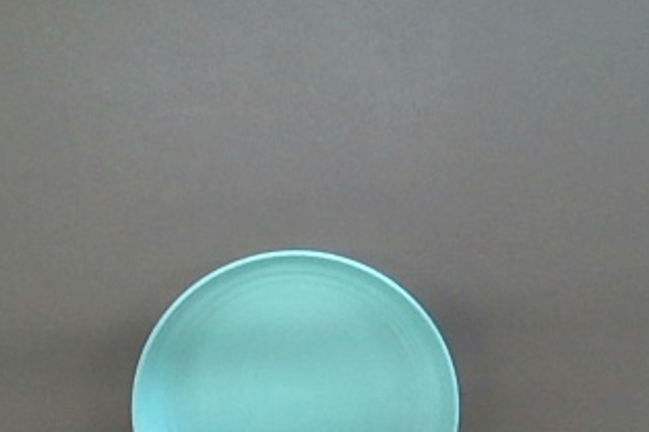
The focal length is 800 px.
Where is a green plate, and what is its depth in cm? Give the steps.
Pixel: (294, 402)
Endpoints: (133, 408), (457, 408)
Size in the image = 457 − 133 = 324 px
Real size ≈ 19.7 cm
Depth = focal length × real size / size in the image = 800 × 19.7 / 324 = 48.6 cm
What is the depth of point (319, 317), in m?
0.50
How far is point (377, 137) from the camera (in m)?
0.48
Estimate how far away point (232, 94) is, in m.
0.48
